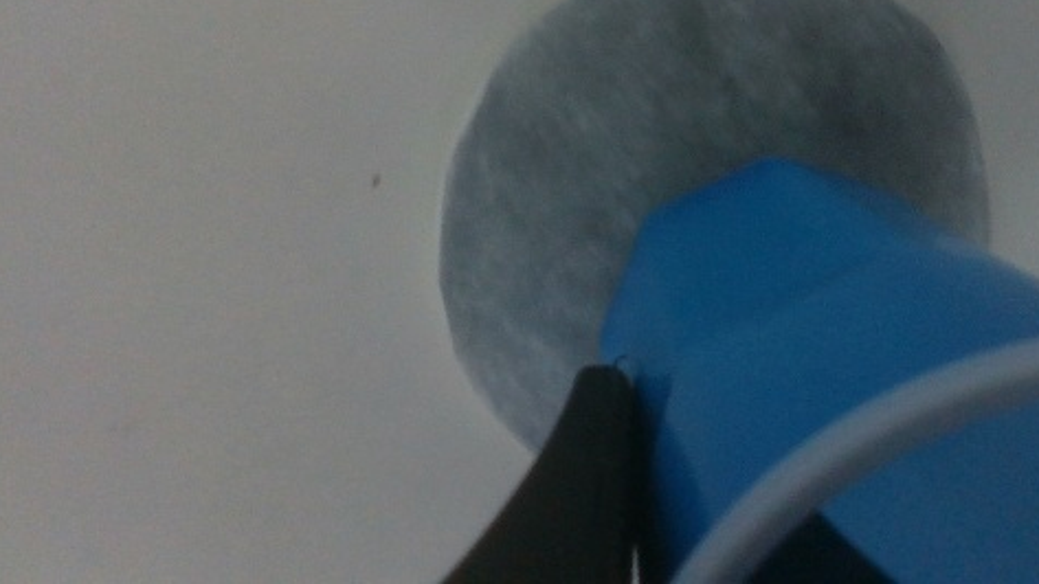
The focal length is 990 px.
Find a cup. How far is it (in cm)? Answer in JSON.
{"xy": [877, 365], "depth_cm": 14.9}
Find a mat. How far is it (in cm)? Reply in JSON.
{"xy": [660, 124], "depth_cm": 15.7}
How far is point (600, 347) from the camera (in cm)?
15.9
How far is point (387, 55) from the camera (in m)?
0.149
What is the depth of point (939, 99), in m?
0.168
